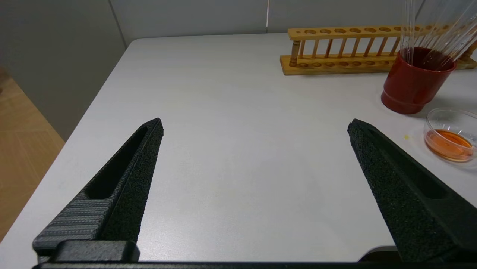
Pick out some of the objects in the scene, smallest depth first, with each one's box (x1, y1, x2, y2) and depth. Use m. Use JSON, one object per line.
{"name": "clear glass bowl", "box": [424, 108, 477, 162], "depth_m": 0.385}
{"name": "red cup", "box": [381, 47, 457, 114], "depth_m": 0.393}
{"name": "wooden test tube rack", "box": [280, 26, 477, 75], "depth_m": 0.525}

